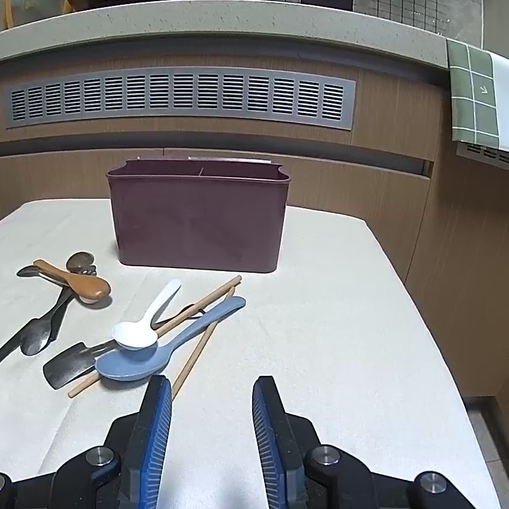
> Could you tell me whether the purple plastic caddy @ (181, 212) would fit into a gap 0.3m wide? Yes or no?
Yes
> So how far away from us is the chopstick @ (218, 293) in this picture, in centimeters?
35.2cm
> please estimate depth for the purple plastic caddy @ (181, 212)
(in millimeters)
362mm
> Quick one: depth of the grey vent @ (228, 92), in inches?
19.1in
